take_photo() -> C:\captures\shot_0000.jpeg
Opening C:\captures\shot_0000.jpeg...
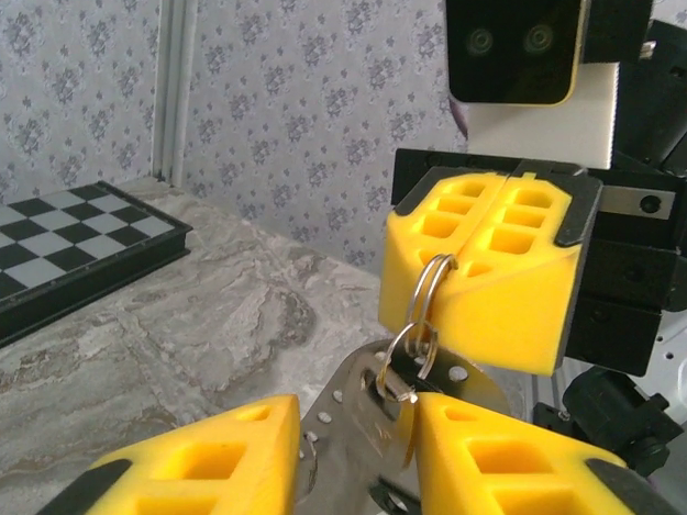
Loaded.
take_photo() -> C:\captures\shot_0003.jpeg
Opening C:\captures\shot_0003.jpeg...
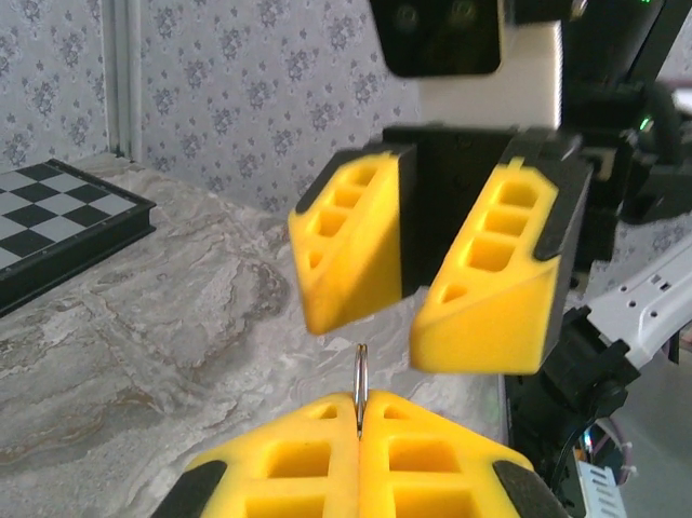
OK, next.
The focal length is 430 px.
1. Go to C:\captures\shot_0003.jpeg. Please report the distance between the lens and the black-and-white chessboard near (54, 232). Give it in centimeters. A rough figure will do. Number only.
48
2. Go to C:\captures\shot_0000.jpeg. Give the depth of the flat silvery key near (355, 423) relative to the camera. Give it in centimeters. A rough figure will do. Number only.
10
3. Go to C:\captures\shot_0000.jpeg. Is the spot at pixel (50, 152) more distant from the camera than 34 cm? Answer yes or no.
yes
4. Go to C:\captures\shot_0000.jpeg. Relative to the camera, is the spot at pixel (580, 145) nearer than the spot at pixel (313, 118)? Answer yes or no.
yes
